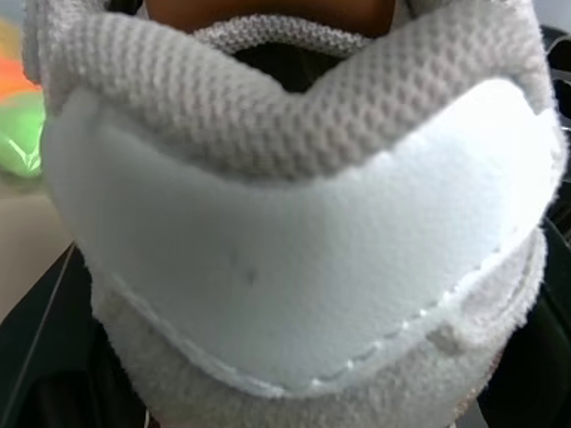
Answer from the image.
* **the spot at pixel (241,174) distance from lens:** 2.0 inches
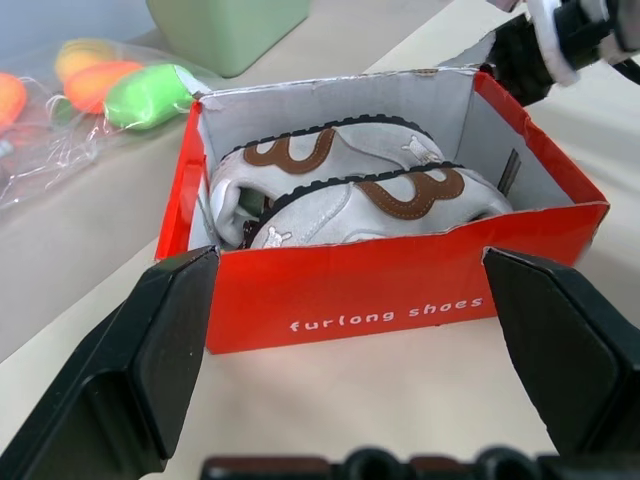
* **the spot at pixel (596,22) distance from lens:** 8.8 inches
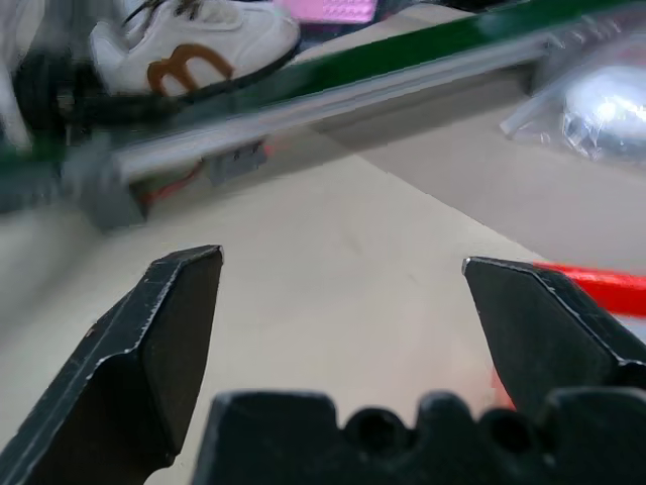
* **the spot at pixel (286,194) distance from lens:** 14.5 inches
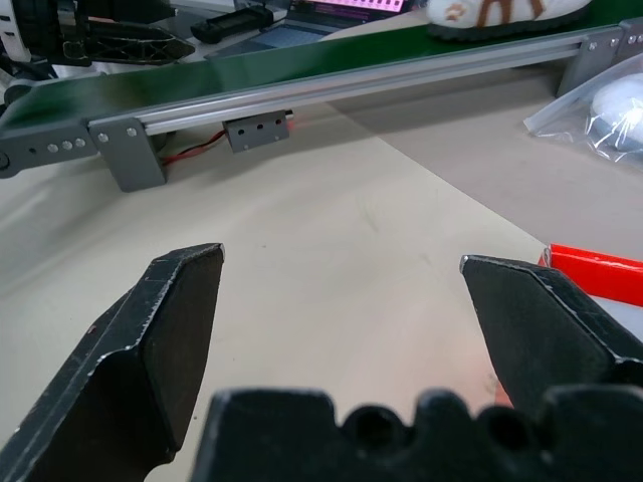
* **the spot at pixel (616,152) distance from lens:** 13.3 inches
